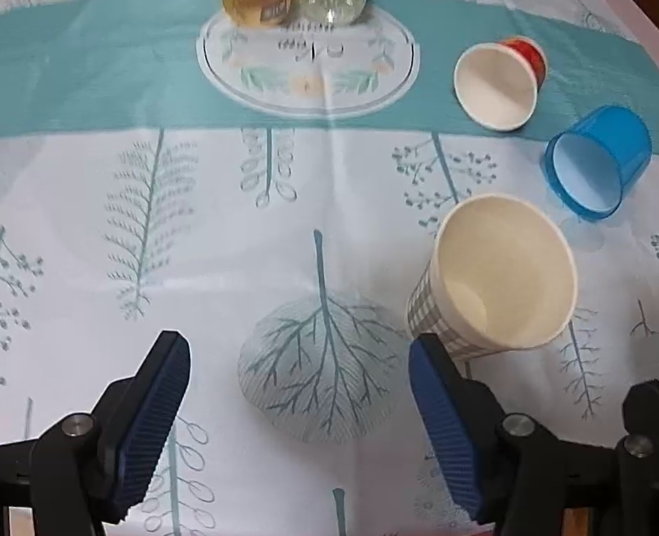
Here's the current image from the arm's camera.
Prompt: Which is at a greater distance from the camera, the surface at 70,486 or the surface at 600,341?
Response: the surface at 600,341

Prompt: The surface at 422,368 — depth?
Response: 4.7 inches

Prompt: How far is the surface at 393,117 from the surface at 431,55?
Response: 4.3 inches

Prompt: Pick the farther one: the surface at 410,432 or the surface at 393,117.
Response: the surface at 393,117

